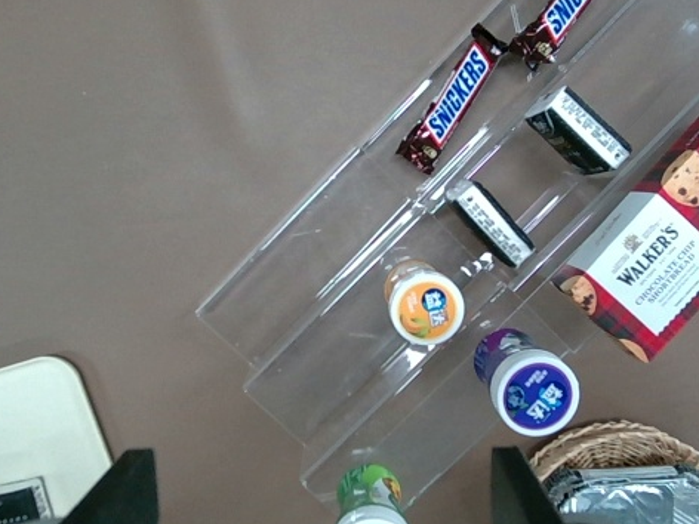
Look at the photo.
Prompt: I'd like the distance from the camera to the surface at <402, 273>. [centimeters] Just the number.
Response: 42.1

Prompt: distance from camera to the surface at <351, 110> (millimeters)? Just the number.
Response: 564

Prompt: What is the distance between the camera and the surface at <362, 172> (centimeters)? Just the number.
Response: 56.5

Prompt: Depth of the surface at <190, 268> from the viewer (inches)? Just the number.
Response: 22.8

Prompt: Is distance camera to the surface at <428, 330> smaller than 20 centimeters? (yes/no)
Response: No

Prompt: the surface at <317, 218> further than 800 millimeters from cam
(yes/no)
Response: No

